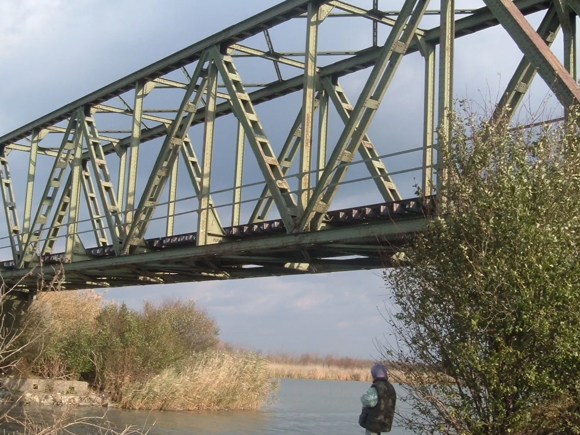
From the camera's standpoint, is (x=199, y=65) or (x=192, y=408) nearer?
(x=199, y=65)

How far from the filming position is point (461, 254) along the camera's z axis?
32.0ft

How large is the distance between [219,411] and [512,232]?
2598cm

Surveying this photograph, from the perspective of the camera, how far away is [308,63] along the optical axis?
15610 mm

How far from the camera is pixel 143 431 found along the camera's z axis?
74.6 feet

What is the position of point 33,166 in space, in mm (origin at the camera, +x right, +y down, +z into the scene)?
(-10025, -1999, 29989)

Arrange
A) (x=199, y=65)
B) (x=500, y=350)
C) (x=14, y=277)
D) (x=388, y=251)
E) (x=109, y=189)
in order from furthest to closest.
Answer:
1. (x=14, y=277)
2. (x=109, y=189)
3. (x=199, y=65)
4. (x=388, y=251)
5. (x=500, y=350)

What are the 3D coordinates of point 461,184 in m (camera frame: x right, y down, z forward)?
(2.19, -0.43, 10.00)

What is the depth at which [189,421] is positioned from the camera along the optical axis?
28681mm

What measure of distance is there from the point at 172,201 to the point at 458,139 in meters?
11.2

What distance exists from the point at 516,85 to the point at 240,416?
2189cm

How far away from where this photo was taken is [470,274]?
30.9 ft

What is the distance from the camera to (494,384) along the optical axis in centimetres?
924

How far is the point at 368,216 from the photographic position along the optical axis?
13594 millimetres

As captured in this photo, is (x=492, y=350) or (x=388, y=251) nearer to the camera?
(x=492, y=350)

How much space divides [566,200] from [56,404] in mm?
25981

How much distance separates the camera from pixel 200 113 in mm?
24046

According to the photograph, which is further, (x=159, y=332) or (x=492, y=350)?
(x=159, y=332)

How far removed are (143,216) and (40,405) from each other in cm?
1285

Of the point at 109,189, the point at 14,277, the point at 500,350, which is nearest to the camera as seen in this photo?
the point at 500,350

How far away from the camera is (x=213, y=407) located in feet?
109

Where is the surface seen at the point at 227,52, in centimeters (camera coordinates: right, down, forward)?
(-148, -393, 1840)

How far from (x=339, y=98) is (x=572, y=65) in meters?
6.05
